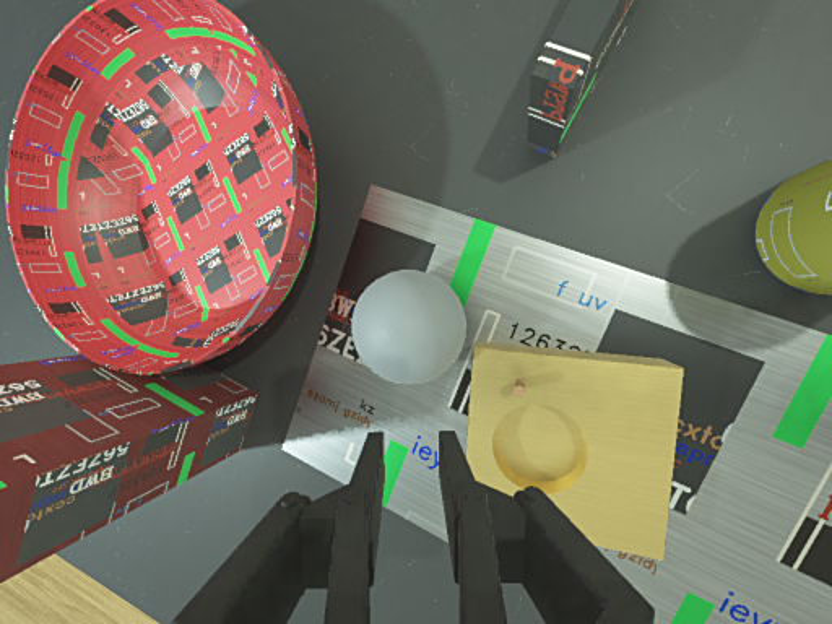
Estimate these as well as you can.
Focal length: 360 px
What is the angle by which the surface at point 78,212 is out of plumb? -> 35 deg
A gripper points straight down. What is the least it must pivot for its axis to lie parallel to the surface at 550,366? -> 90 deg
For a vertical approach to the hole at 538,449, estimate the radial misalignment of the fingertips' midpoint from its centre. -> 0.055 metres
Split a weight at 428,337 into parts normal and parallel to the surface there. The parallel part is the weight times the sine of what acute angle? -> 35 deg
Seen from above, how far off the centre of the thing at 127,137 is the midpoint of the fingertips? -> 0.230 metres
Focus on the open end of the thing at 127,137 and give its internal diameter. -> 0.229 metres
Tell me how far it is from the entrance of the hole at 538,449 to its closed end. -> 0.014 metres
